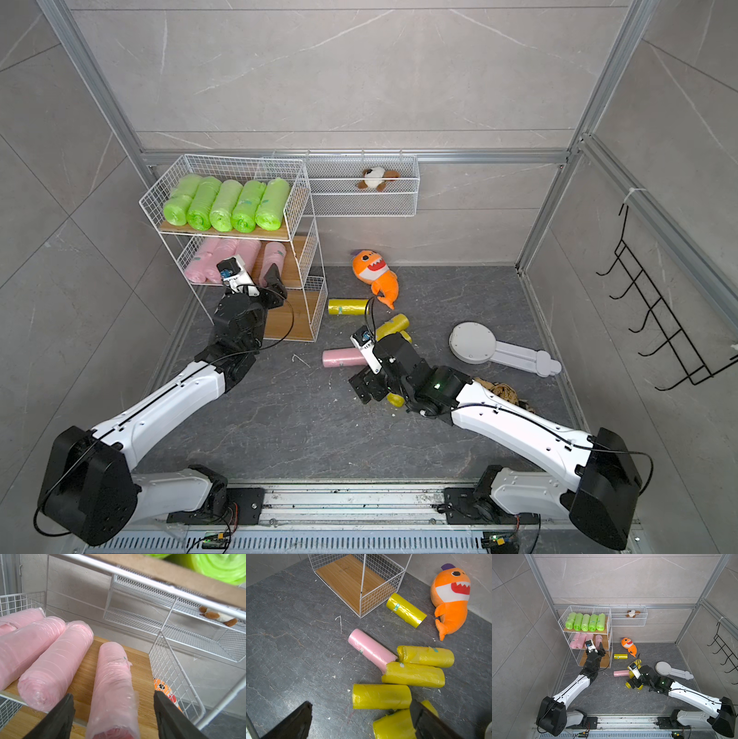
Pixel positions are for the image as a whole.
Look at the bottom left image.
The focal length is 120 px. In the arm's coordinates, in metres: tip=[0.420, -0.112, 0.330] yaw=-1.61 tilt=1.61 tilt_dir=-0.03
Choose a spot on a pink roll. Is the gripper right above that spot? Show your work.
Pink roll: pixel (113, 677)
Where the gripper would land: (109, 711)
Offset right in the image ≈ 0.003 m
Offset up in the image ≈ 0.040 m
Image right, in the arm's axes = (cos(yaw), sin(yaw)) = (cos(-1.61), sin(-1.61)) = (-0.039, -0.999)
Image up, in the arm's axes = (-sin(yaw), cos(yaw)) = (0.999, -0.039)
Move = offset right × image right + offset up × image up = 0.003 × (-0.039, -0.999) + 0.040 × (0.999, -0.039) = (0.040, -0.005) m
New position = tip + move = (0.420, -0.112) + (0.040, -0.005) = (0.460, -0.117) m
Length of the move = √(0.040² + (-0.005)²) = 0.040 m
Lined up (within 0.02 m)? 0.040 ≥ 0.02, so no
